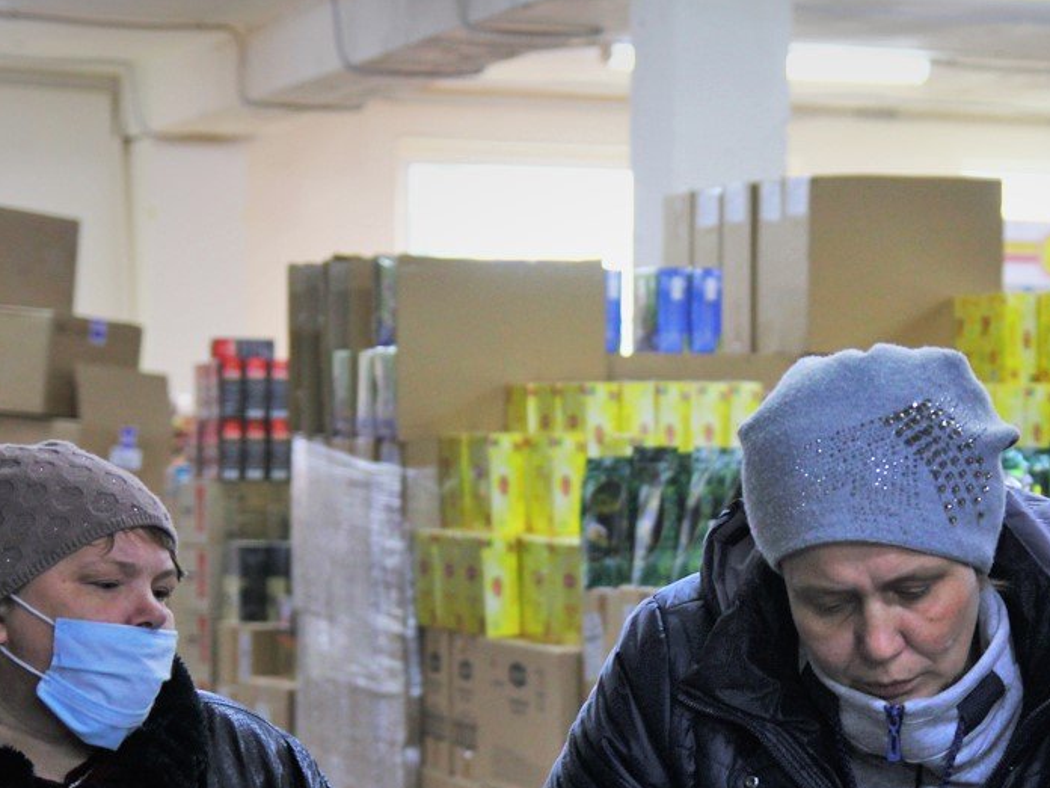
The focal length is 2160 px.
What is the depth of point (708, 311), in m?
6.391
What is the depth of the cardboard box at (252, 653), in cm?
755.5
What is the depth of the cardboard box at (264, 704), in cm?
716.0
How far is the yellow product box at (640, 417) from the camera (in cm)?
562.9
